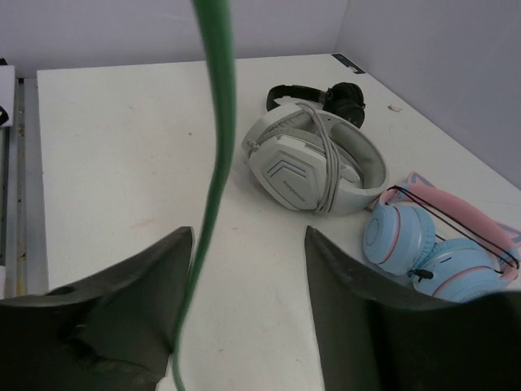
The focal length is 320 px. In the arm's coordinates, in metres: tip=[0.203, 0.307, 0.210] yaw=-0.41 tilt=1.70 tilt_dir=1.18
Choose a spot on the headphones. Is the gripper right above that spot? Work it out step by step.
Headphones: pixel (343, 101)
Going straight down, the gripper lands at: (219, 375)
Offset right in the image ~ 0.159 m
Offset up in the image ~ 0.394 m
Image right, in the arm's axes = (cos(yaw), sin(yaw)) = (cos(-0.41), sin(-0.41)) = (0.917, -0.399)
Image up, in the arm's axes = (-sin(yaw), cos(yaw)) = (0.399, 0.917)
Move = offset right * image right + offset up * image up = 0.159 * (0.917, -0.399) + 0.394 * (0.399, 0.917) = (0.303, 0.298) m
New position = tip + move = (0.203, 0.307) + (0.303, 0.298) = (0.506, 0.605) m
Length of the move = sqrt(0.303**2 + 0.298**2) = 0.425 m
Lined up (within 0.02 m)? 0.425 >= 0.02, so no
